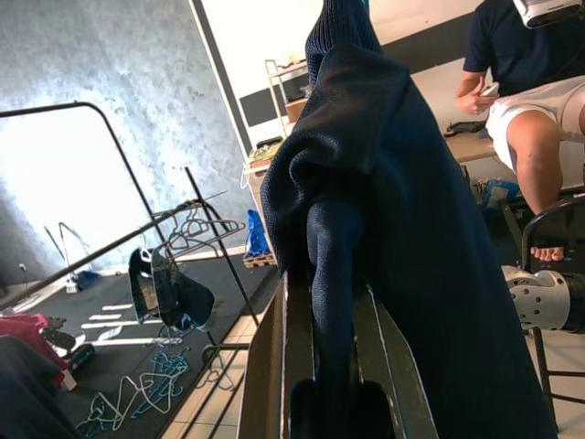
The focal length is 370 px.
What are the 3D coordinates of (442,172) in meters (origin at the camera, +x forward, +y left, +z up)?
(0.108, -0.043, 0.013)

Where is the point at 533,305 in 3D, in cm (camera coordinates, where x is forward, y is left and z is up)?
(37.8, -24.5, -8.9)

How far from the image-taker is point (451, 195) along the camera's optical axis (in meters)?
0.107

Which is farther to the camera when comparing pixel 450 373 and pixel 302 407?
pixel 450 373

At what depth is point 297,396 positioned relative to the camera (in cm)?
6.3

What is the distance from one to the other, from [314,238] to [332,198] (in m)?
0.011

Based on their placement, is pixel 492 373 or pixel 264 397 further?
pixel 492 373

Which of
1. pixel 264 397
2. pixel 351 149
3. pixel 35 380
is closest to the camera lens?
pixel 264 397

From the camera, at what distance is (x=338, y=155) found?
0.085m

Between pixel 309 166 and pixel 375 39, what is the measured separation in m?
0.066

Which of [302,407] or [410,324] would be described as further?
[410,324]

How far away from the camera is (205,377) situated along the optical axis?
5.474ft

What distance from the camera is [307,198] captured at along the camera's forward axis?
0.288 ft

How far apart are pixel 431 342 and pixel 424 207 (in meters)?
0.037

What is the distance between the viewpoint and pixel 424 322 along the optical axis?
3.93 inches

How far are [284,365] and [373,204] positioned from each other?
46mm

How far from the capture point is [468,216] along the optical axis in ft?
0.358

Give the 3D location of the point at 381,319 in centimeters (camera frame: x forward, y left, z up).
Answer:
(7.5, -1.7, -2.0)

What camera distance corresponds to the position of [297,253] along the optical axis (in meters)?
0.092

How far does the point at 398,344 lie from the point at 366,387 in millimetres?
10

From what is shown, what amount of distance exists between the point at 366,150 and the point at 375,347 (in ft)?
0.144

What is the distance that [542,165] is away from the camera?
949mm

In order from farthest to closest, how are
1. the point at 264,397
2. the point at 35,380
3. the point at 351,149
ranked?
the point at 35,380, the point at 351,149, the point at 264,397
